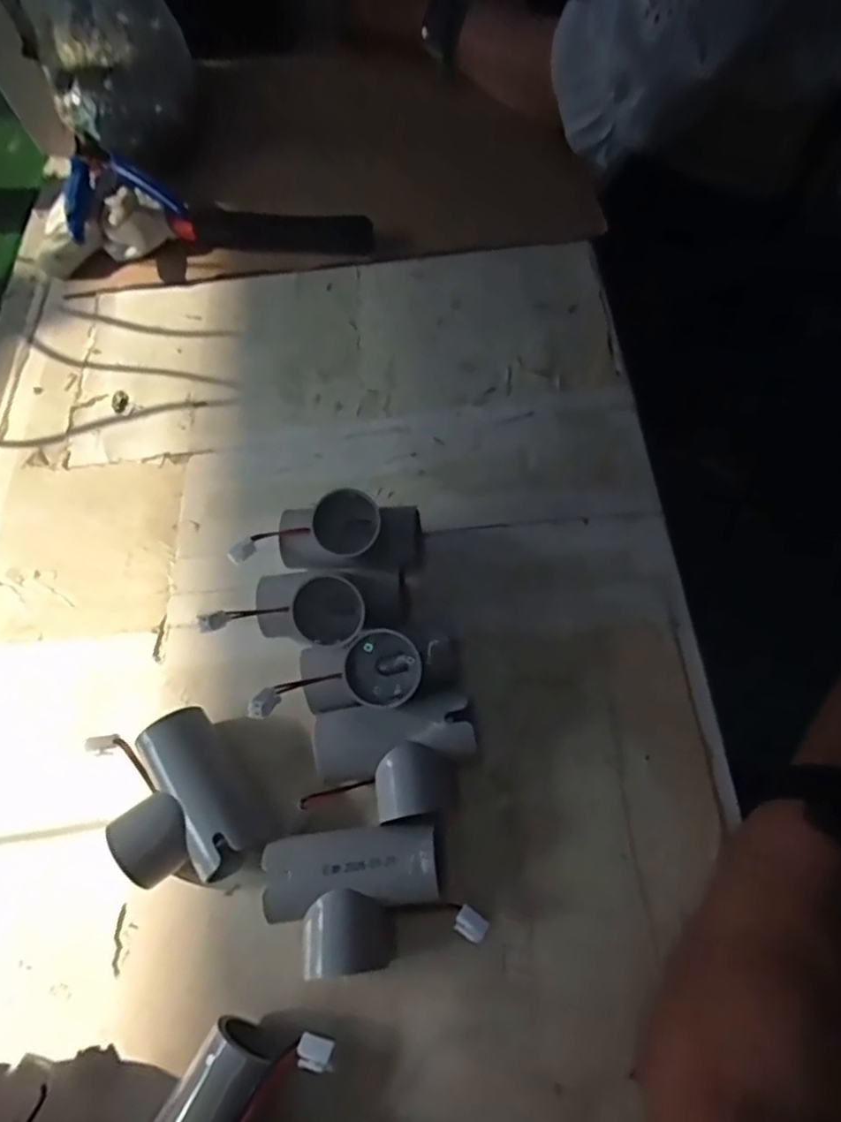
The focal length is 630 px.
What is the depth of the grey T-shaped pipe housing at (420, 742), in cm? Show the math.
Edges: (313, 752), (477, 752)
True size ≈ 7.8 cm
Apparent size = 477 - 313 = 164 px
Depth = focal length × true size / apparent size = 630 × 7.8 / 164 = 30.0 cm
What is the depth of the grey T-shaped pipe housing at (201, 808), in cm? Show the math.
Edges: (139, 734), (235, 869)
True size ≈ 7.7 cm
Apparent size = √((235 - 139)² + (869 - 734)²) = 166 px
Depth = focal length × true size / apparent size = 630 × 7.7 / 166 = 29.2 cm
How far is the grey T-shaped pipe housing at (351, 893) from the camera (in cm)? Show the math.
Edges: (261, 900), (440, 900)
True size ≈ 7.8 cm
Apparent size = 440 - 261 = 179 px
Depth = focal length × true size / apparent size = 630 × 7.8 / 179 = 27.5 cm
